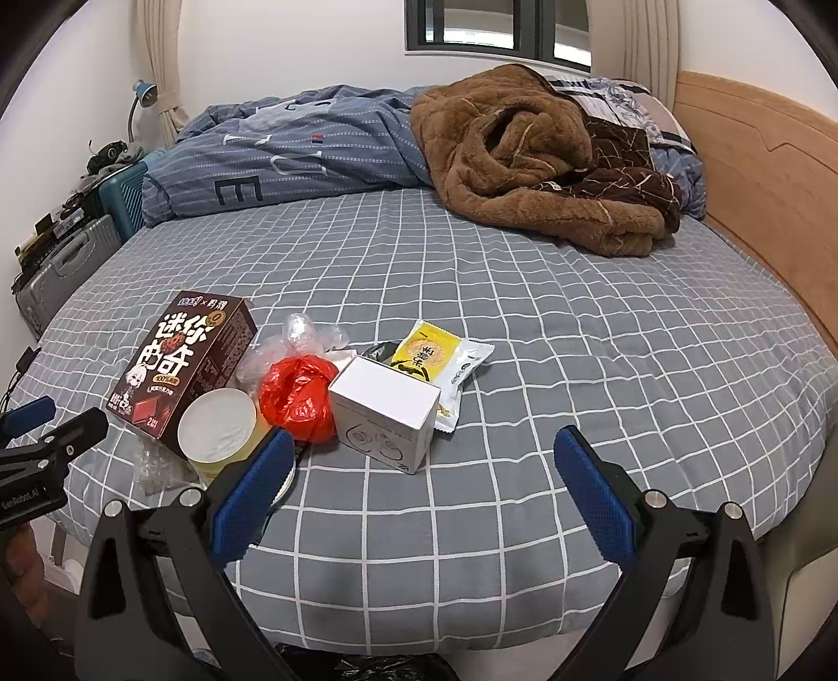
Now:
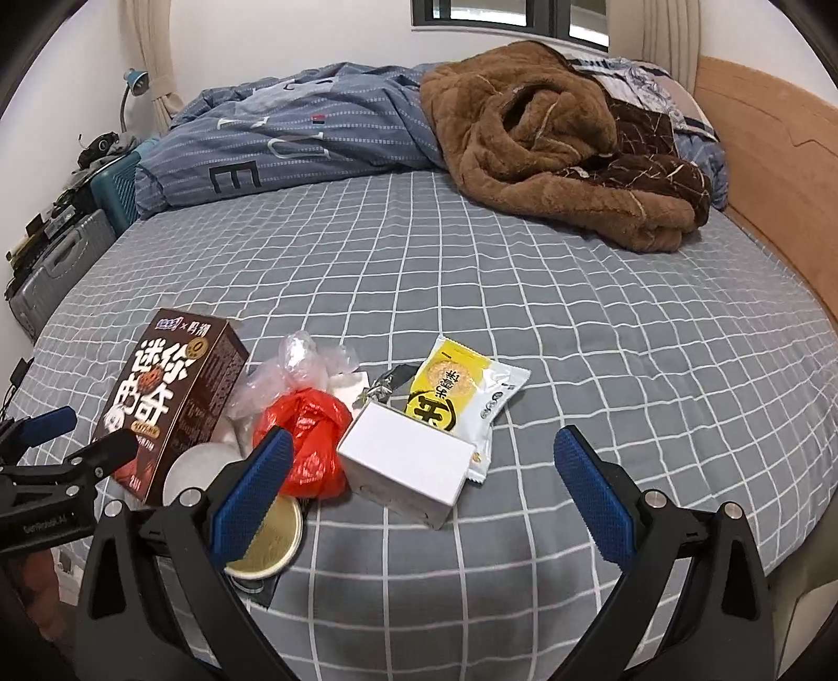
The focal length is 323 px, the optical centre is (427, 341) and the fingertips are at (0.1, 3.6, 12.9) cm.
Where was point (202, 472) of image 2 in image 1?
[216, 413]
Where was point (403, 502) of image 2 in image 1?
[382, 440]
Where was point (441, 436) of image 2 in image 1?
[419, 383]
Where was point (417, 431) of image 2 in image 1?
[399, 377]
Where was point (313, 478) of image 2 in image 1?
[307, 418]
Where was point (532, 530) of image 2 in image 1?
[496, 477]
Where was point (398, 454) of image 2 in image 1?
[383, 393]
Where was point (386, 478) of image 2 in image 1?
[370, 410]
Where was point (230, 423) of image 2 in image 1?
[238, 385]
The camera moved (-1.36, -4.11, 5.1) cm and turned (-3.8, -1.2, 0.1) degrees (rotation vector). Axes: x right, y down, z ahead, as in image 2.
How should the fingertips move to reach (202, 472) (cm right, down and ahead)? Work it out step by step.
Same point in image 1: (216, 413)
Lens distortion: too large to triangulate
Depth by eye ≈ 14.4 cm
Right of the camera ≈ -13.2 cm
Down from the camera ≈ 7.7 cm
From the fingertips = (right, down, depth) - fingertips = (-13.2, 7.7, 14.4) - (0.1, 3.6, 12.9) = (-13.3, 4.1, 1.5) cm
Between the fingers? no
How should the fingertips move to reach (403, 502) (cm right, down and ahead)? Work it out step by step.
Same point in image 1: (382, 440)
Lens distortion: too large to triangulate
Depth by eye ≈ 17.9 cm
Right of the camera ≈ -1.5 cm
Down from the camera ≈ 9.8 cm
From the fingertips = (right, down, depth) - fingertips = (-1.5, 9.8, 17.9) - (0.1, 3.6, 12.9) = (-1.6, 6.2, 5.0) cm
Between the fingers? no
